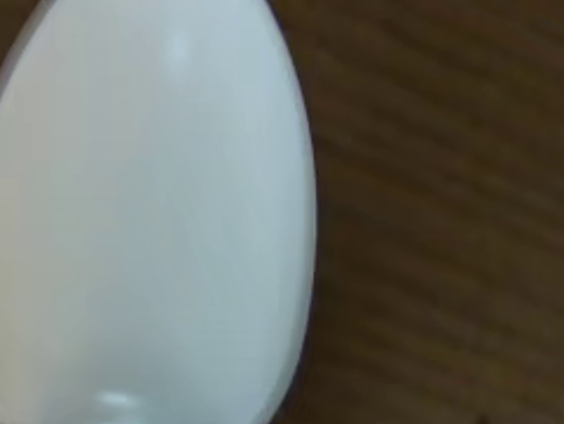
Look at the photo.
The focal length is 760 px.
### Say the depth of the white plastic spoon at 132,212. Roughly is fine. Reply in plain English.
Roughly 0.08 m.

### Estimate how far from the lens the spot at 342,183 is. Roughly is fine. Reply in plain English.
Looks like 0.09 m.

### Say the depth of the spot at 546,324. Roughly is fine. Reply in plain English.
0.10 m, roughly.

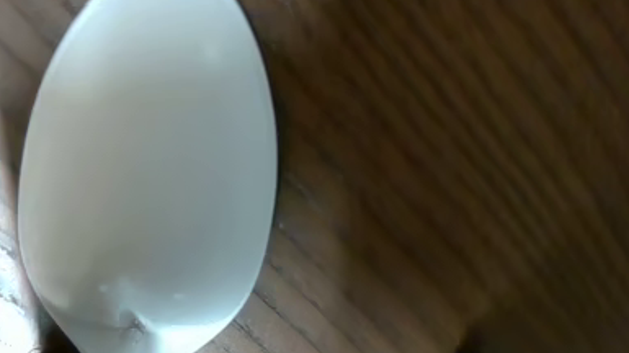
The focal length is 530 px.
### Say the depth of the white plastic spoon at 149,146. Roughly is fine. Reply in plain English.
Roughly 0.08 m.

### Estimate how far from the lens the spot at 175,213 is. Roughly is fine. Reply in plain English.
Looks like 0.08 m.

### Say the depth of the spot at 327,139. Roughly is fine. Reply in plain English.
0.08 m, roughly.

